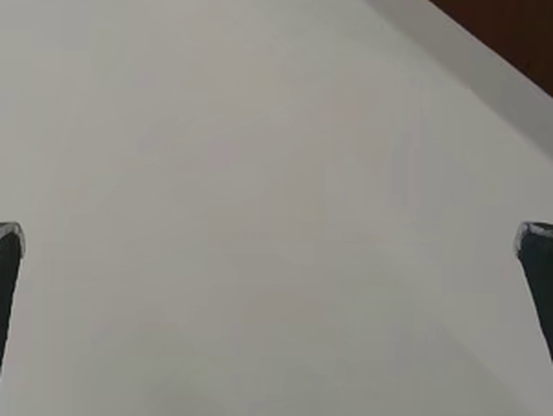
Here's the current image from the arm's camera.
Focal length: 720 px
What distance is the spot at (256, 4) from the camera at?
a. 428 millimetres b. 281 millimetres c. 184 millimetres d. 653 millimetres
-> b
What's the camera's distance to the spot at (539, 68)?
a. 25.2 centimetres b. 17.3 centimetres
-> a
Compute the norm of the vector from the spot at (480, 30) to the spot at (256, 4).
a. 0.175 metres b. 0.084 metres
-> b
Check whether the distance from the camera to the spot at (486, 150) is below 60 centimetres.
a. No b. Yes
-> b
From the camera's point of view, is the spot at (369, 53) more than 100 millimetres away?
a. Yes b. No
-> a
